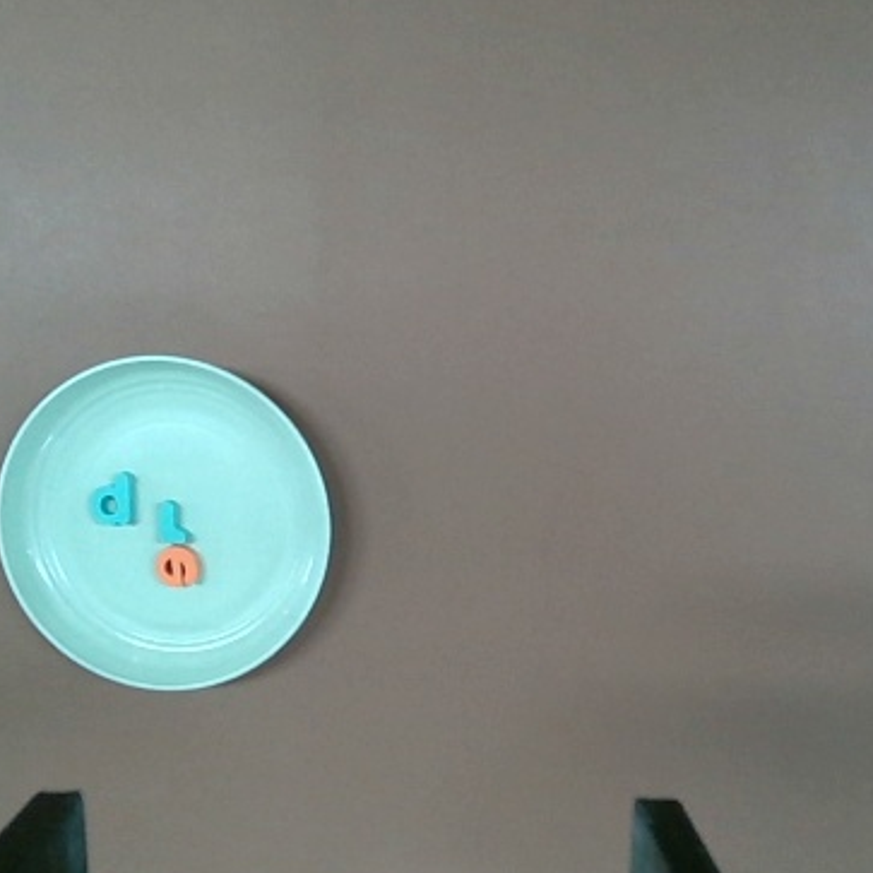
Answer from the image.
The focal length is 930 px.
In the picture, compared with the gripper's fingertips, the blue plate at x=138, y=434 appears higher.
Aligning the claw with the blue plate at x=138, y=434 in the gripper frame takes 16 centimeters left and 4 centimeters up.
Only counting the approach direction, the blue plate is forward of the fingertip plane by 40 centimeters.
